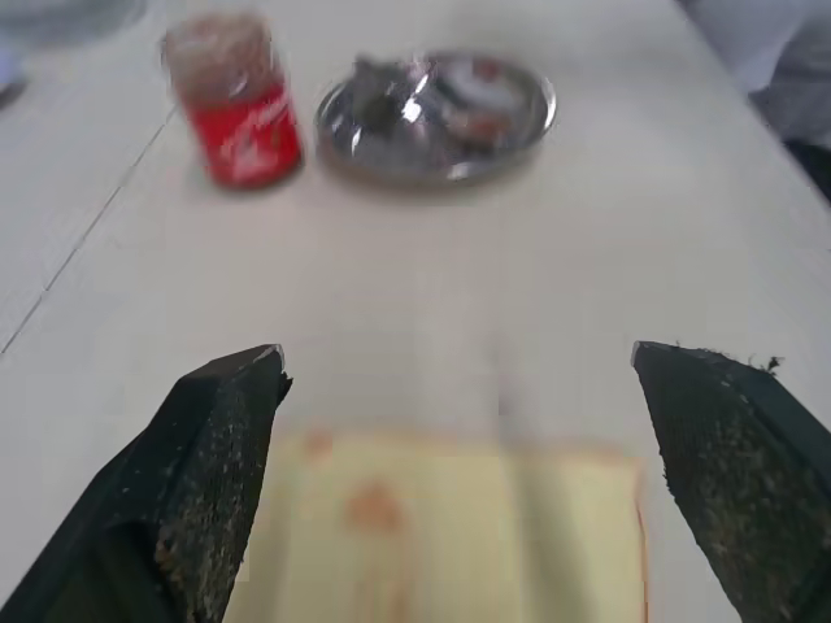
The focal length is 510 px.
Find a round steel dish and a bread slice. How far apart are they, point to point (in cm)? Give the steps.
Round steel dish: pixel (413, 149), depth ≈ 30.8 cm
Bread slice: pixel (379, 528), depth ≈ 15.8 cm
Gap across the image ≈ 16.7 cm
Depth gap = 30.8 - 15.8 = 15.0 cm
Total distance = sqrt(gap across the image^2 + depth gap^2) = sqrt(16.7^2 + 15.0^2) = 22.4 cm
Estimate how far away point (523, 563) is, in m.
0.15
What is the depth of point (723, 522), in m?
0.07
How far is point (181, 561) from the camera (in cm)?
5.9
